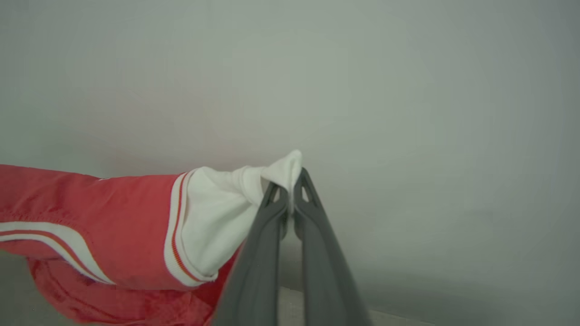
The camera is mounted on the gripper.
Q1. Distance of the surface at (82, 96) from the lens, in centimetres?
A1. Close to 27.6 centimetres.

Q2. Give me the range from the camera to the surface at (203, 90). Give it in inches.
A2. 9.4 inches or so.

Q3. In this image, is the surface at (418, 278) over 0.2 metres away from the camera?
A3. yes

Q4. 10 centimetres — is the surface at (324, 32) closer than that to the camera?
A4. no

